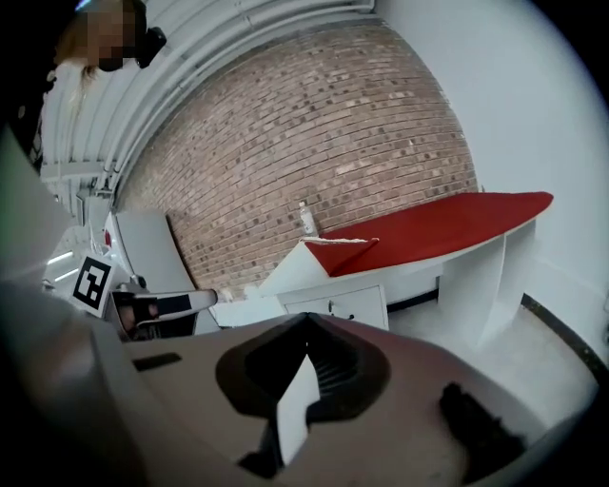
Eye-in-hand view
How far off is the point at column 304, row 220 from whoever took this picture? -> 802 mm.
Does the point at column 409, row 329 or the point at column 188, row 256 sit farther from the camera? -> The point at column 188, row 256.
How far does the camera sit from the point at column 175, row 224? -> 1162 mm.
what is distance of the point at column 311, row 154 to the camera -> 815 mm.
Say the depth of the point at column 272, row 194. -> 926 mm.
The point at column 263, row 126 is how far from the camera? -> 805 mm.
